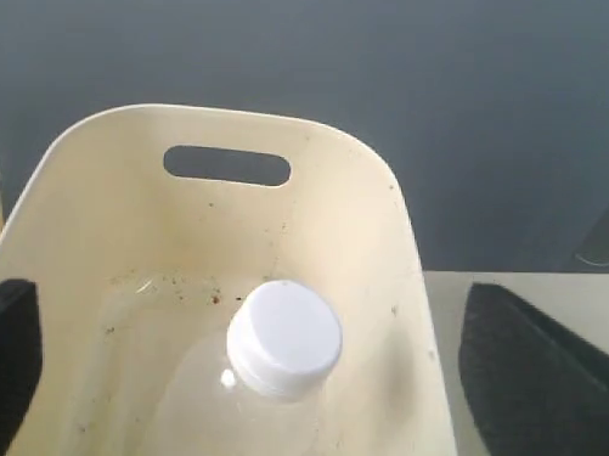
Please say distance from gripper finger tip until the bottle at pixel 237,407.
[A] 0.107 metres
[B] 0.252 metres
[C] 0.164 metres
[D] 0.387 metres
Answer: [B]
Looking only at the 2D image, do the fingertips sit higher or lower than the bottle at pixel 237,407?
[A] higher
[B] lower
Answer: [A]
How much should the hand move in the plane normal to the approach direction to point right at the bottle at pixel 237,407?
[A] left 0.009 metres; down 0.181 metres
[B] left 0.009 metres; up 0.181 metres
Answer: [A]
